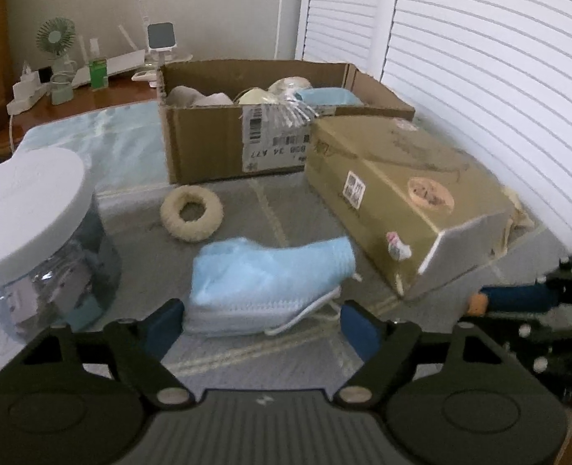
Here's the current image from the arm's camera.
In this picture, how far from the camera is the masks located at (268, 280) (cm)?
Close to 14.2 cm.
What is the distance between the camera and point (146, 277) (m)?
Somewhere near 0.169 m.
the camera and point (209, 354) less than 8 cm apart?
No
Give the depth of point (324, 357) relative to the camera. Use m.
Close to 0.147 m.
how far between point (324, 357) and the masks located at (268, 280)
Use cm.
Just about 5.0 cm.
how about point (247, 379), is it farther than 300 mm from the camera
No
